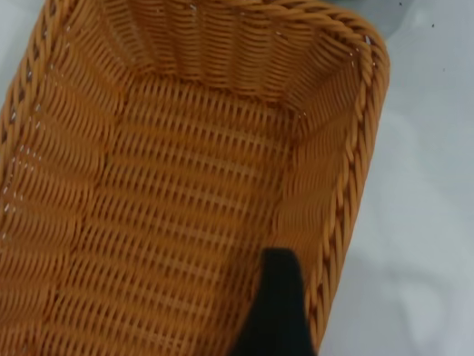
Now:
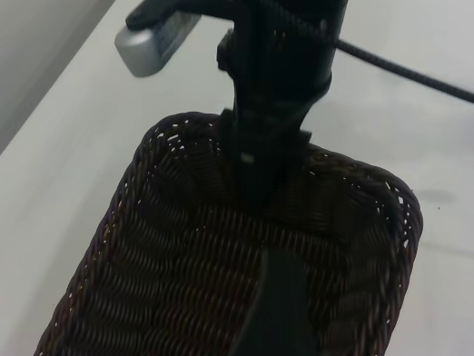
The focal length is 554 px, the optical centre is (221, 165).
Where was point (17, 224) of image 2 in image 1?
out of view
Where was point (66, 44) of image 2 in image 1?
out of view
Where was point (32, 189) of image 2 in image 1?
out of view
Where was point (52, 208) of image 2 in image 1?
out of view
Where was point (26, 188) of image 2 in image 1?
out of view
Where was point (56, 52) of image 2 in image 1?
out of view
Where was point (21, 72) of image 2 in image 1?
out of view
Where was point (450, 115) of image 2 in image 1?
out of view
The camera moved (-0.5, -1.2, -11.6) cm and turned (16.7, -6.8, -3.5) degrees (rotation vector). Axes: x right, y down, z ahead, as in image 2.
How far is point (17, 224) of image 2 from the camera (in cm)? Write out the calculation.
In image 1: out of view, so can't triangulate
Depth by eye ≈ 59.3 cm
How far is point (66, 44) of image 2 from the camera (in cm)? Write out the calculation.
In image 1: out of view, so can't triangulate
Depth by eye ≈ 78.2 cm
